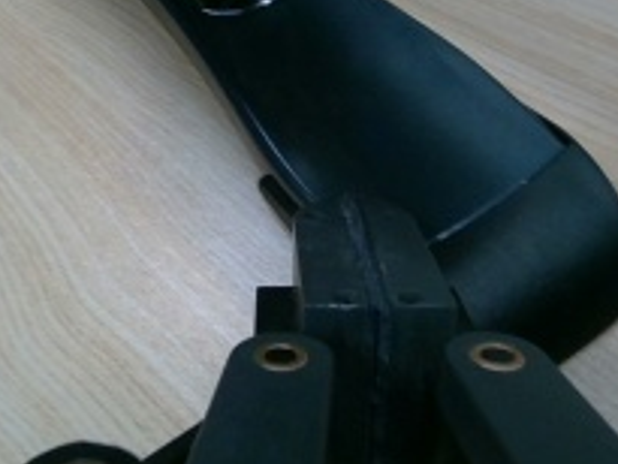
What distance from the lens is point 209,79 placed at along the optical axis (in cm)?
15.2

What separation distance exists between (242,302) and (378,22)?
6.7 centimetres

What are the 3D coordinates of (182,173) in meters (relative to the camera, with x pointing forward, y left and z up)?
(0.146, 0.029, 0.013)

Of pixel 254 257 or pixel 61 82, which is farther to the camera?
pixel 61 82

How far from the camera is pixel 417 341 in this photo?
74mm

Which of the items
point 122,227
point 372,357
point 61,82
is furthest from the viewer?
point 61,82

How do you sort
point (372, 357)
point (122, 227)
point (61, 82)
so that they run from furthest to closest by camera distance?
1. point (61, 82)
2. point (122, 227)
3. point (372, 357)

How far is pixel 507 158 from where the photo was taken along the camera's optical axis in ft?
0.395

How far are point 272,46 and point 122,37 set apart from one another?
0.053 metres

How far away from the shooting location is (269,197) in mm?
137

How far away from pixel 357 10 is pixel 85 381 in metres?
0.096

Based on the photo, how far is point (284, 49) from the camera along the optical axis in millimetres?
144

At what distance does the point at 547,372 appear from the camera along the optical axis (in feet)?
0.219

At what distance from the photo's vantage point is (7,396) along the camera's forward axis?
12.4cm

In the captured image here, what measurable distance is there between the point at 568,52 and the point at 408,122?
5.4 cm

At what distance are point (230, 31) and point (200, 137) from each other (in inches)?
1.00

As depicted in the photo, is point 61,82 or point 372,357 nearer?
point 372,357

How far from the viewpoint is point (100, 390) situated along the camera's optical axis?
0.398 feet

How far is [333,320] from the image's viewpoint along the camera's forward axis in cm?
7.4

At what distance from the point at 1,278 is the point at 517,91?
0.391 feet

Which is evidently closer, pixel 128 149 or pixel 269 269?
pixel 269 269

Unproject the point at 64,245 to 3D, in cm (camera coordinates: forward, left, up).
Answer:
(14.0, 5.3, -0.3)

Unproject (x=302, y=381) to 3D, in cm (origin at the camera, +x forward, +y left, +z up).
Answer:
(6.5, 0.1, -1.4)
